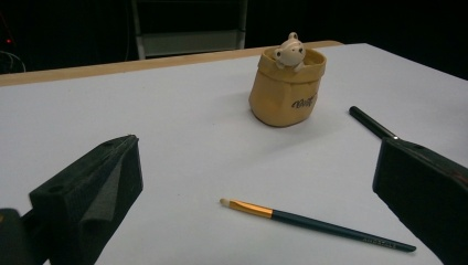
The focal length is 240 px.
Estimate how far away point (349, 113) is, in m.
0.33
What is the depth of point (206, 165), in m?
0.24
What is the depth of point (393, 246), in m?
0.18
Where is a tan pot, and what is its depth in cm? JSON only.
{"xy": [285, 89], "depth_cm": 26.5}
